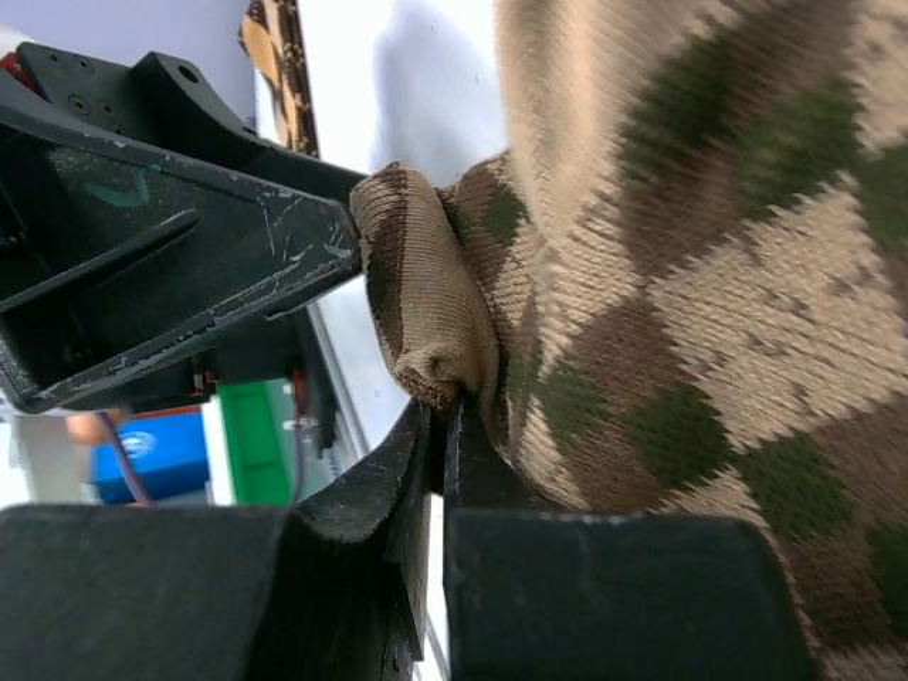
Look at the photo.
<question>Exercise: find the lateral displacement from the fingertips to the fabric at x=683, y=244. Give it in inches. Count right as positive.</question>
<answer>1.5</answer>
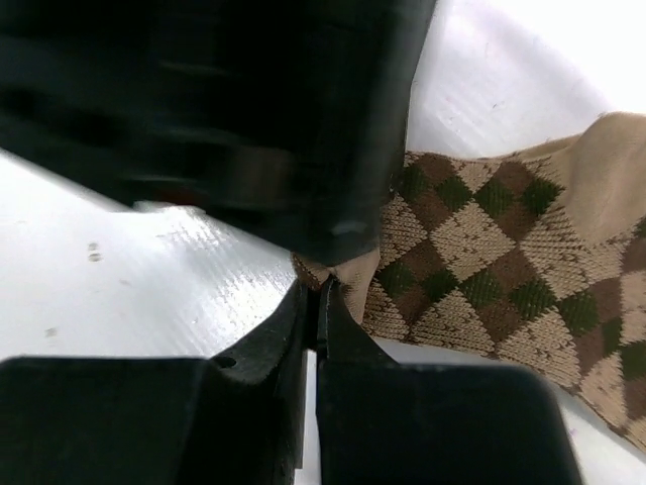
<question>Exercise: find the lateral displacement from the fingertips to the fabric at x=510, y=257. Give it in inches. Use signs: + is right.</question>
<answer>2.7</answer>
